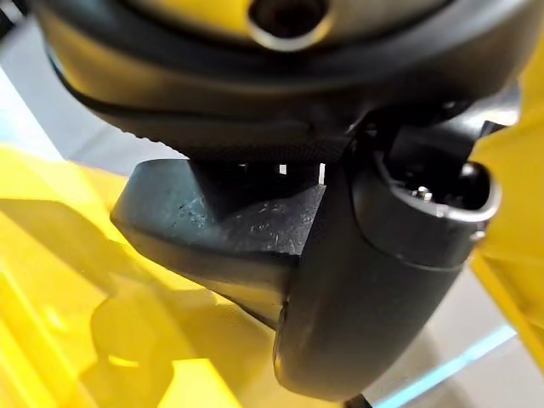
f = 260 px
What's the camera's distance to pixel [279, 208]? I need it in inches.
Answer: 3.2
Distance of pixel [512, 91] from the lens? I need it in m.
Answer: 0.052
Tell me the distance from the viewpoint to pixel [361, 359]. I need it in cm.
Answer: 8.3
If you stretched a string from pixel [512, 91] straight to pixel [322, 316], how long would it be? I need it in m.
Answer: 0.070
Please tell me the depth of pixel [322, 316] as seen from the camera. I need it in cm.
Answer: 7.6
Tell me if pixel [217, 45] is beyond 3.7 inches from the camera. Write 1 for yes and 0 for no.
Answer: 0
